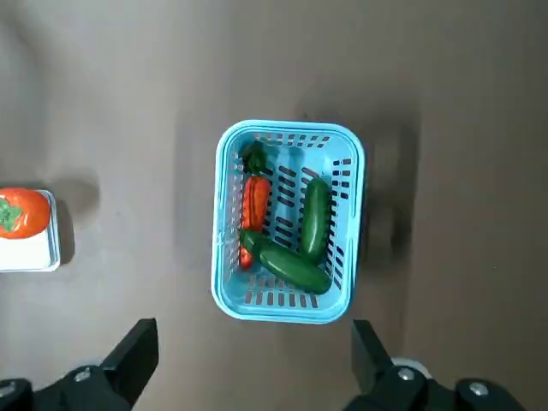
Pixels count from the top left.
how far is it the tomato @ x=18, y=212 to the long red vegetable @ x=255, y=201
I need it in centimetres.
36.9
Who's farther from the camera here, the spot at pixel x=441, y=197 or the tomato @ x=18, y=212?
spot at pixel x=441, y=197
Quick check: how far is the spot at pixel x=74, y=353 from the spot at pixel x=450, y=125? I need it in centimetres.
82.0
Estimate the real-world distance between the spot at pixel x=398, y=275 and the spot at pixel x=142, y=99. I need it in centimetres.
56.2
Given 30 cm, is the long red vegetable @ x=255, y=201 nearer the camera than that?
No
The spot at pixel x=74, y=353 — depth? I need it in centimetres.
63.4
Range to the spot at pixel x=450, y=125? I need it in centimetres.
58.3
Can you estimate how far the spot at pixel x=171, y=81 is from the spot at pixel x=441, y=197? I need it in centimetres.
52.4
